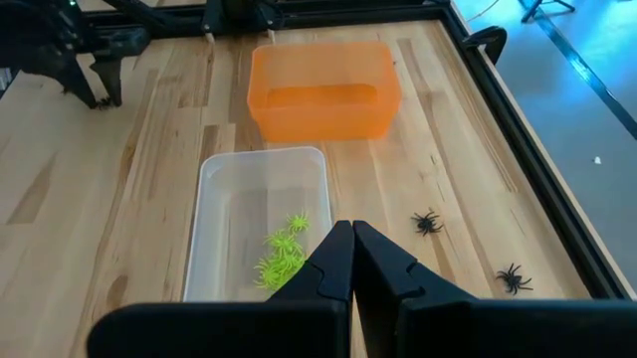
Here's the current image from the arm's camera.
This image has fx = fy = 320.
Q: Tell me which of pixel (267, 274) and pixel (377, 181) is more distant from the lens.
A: Pixel (377, 181).
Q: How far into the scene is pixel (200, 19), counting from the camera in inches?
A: 22.3 inches.
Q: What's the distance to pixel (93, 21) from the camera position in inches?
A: 22.7 inches.
